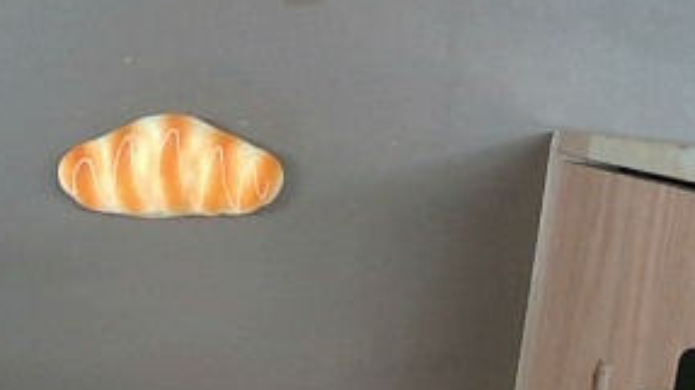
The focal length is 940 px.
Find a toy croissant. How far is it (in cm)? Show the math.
Position in the image: (173, 170)
Endpoints: (59, 165), (282, 165)
Size in the image = 282 − 59 = 223 px
Real size ≈ 13.6 cm
Depth = focal length × real size / size in the image = 940 × 13.6 / 223 = 57.3 cm
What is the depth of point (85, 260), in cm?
61.0
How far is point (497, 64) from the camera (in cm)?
59.4
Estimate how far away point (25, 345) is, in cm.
61.8
